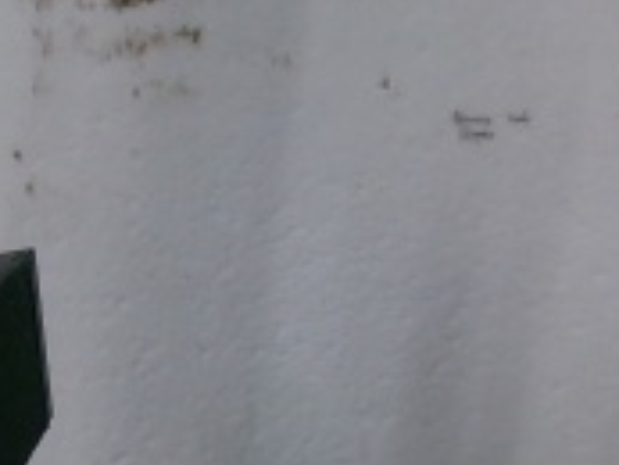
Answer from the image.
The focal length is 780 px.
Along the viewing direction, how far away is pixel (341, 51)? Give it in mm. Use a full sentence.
The estimated depth of pixel (341, 51) from the camera is 173 millimeters.
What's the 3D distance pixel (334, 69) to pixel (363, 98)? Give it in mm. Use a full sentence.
As the crow flies, pixel (334, 69) to pixel (363, 98) is 9 millimeters.
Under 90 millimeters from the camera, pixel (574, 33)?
no
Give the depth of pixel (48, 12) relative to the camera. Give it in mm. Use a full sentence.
The depth of pixel (48, 12) is 178 millimeters.
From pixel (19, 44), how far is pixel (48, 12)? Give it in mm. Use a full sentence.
Pixel (19, 44) and pixel (48, 12) sit about 10 millimeters from each other.
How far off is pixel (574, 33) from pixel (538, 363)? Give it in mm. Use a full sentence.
The distance from pixel (538, 363) to pixel (574, 33) is 71 millimeters.
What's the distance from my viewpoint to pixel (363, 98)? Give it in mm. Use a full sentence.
Pixel (363, 98) has a depth from the camera of 173 millimeters.
